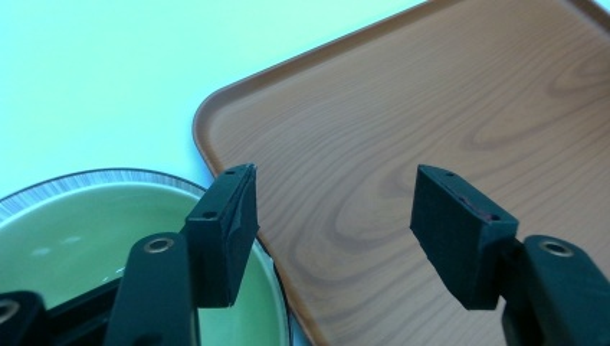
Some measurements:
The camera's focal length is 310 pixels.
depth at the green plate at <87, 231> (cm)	13.3
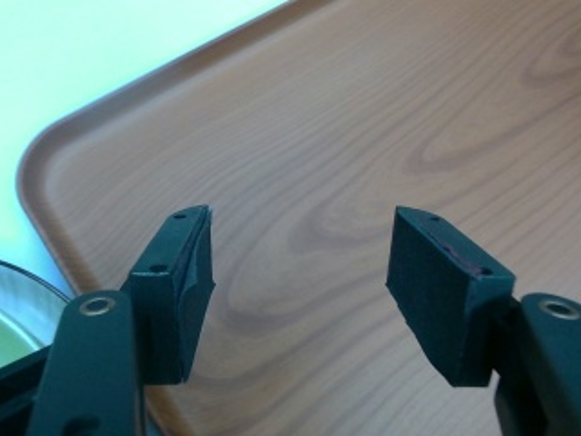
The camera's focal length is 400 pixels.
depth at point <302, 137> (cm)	21.0
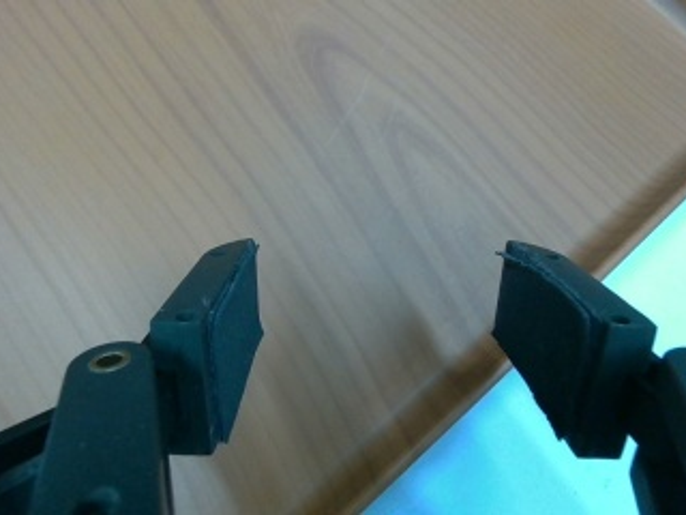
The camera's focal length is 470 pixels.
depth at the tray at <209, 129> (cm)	13.9
